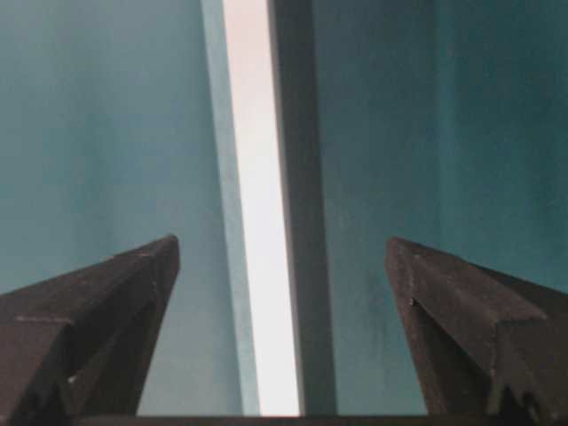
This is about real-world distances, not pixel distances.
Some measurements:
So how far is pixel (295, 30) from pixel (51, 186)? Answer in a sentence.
The distance is about 0.13 metres.
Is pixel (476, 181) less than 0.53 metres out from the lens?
Yep.
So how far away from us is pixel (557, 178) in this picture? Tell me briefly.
Approximately 0.24 metres.
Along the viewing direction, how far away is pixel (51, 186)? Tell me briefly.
Somewhere near 0.26 metres.
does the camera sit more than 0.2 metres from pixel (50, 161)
Yep.
